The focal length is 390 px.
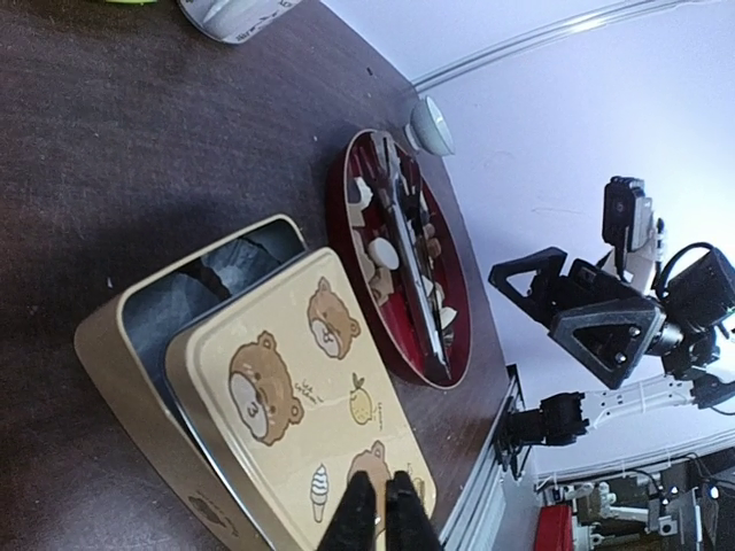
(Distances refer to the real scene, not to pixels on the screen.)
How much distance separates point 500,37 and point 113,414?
0.95 m

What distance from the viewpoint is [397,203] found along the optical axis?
0.39 m

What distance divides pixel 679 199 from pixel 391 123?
63.6 centimetres

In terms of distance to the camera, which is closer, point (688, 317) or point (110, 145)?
point (110, 145)

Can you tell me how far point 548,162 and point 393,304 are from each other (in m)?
0.60

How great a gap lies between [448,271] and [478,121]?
478mm

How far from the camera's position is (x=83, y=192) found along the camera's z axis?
14.0 centimetres

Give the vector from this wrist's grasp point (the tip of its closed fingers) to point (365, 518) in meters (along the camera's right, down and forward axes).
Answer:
(-0.003, -0.005, -0.023)

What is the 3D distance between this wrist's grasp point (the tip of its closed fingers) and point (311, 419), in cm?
6.4

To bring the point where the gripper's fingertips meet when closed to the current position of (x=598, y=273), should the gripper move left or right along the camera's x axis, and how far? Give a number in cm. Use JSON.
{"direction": "right", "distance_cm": 17.7}

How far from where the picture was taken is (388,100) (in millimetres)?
599

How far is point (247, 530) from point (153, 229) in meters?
0.15

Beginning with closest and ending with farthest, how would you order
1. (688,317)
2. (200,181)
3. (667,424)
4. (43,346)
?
(43,346)
(200,181)
(688,317)
(667,424)

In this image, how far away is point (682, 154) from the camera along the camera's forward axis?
24.63 inches

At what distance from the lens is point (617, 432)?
2.399 feet

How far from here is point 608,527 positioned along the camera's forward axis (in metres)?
1.09

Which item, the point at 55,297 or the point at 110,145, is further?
the point at 110,145

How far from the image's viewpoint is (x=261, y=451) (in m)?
0.12

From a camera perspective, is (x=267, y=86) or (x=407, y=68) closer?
(x=267, y=86)

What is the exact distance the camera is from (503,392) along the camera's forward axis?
28.10 inches

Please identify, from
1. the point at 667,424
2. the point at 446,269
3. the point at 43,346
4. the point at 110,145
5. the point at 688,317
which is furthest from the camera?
the point at 667,424

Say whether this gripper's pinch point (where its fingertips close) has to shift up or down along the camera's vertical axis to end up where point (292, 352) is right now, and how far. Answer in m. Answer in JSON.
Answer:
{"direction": "up", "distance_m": 0.027}

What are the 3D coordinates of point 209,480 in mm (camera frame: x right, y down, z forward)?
(-61, 70, 119)

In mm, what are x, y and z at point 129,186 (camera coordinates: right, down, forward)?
(-126, -51, 164)

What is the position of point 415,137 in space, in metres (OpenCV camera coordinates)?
(0.063, -0.249, 0.608)

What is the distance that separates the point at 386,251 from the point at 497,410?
428 millimetres

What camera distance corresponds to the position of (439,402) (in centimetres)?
42.6
